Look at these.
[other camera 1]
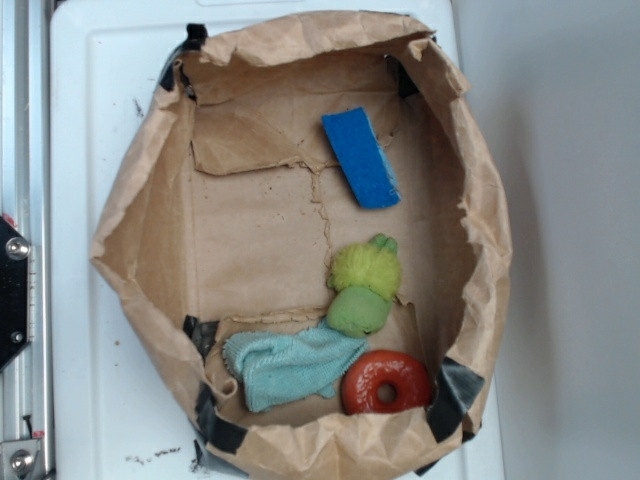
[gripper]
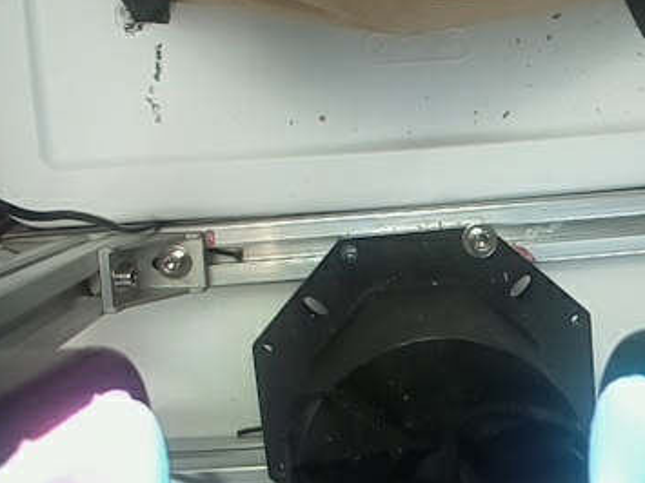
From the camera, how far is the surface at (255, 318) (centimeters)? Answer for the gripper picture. 31.9 centimeters
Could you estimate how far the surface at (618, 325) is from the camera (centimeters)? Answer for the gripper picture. 29.7 centimeters
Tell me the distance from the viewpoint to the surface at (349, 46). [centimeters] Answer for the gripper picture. 29.1 centimeters
